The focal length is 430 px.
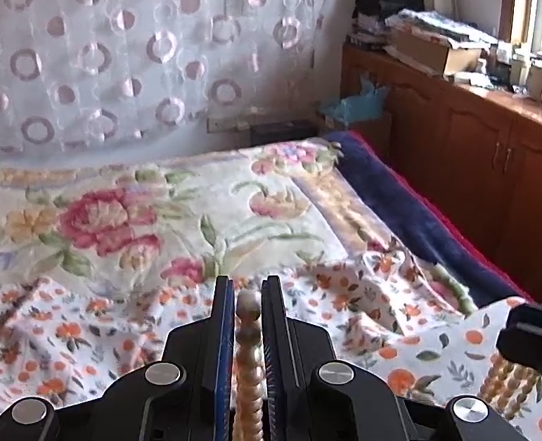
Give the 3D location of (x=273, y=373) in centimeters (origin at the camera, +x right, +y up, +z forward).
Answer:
(0.1, -3.2, 8.6)

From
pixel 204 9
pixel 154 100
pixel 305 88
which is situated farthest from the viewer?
pixel 305 88

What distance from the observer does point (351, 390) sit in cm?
7.6

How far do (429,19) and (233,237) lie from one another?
4.448 ft

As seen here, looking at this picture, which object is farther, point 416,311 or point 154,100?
point 154,100

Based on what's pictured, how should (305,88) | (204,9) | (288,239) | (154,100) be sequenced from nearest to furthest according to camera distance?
1. (288,239)
2. (204,9)
3. (154,100)
4. (305,88)

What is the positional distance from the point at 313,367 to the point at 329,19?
2251 mm

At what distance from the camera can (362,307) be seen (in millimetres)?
841

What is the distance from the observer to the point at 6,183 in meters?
1.137

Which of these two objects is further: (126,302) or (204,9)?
(204,9)

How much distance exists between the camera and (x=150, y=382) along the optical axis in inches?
2.99

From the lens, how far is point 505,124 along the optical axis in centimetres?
136.1

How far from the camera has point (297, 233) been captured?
107.0cm

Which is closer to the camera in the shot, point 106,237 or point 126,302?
point 126,302

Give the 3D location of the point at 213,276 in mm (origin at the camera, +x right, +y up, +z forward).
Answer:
(-122, -120, 912)

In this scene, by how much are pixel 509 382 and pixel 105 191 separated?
118.5 cm

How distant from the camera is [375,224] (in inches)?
44.46

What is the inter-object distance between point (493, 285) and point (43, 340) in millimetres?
926

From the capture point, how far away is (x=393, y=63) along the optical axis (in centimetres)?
184.5

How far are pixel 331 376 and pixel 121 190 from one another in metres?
1.189

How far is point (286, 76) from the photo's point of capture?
210.2 cm

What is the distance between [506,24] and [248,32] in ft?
4.050

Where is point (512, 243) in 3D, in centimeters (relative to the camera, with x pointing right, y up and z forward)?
(89.9, -10.0, 143.2)
